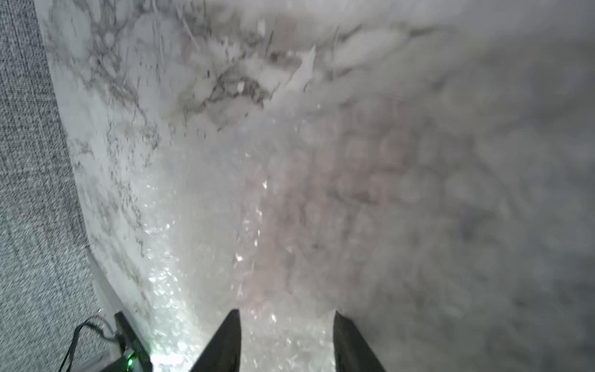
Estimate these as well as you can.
The z-distance from the camera to pixel (31,231) is 45.4 cm.
The Euclidean distance from pixel (31,231) to pixel (16,50) measures 30.5 cm.
Taking depth into account, pixel (433,312) and pixel (429,292) are 0.6 cm apart.
The segment joining pixel (52,341) and pixel (25,81) has a length of 51.4 cm.
The estimated depth of pixel (52,341) from the camera is 52.3 cm.
